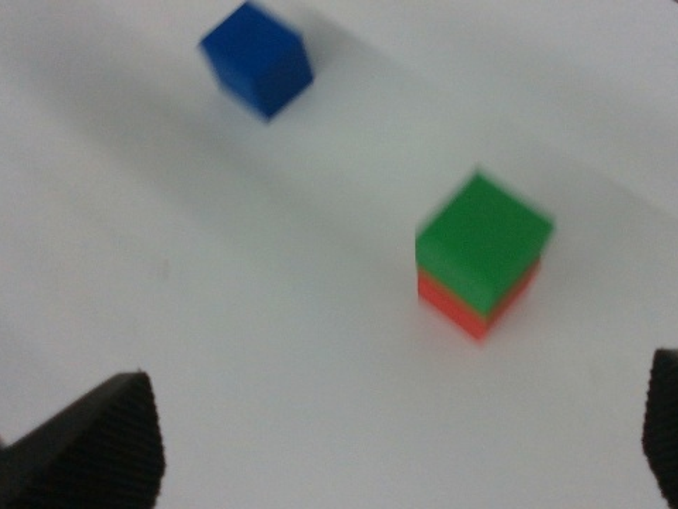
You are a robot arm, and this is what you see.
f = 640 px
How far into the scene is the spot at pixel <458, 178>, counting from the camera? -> Around 43.1 centimetres.
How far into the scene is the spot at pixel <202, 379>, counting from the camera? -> Around 39.5 centimetres.
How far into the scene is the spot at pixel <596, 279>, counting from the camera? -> Around 39.5 centimetres.
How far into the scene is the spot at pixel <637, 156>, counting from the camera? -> Around 42.6 centimetres.
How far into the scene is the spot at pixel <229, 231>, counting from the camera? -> Around 43.3 centimetres.
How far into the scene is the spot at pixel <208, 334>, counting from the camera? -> Around 40.6 centimetres.
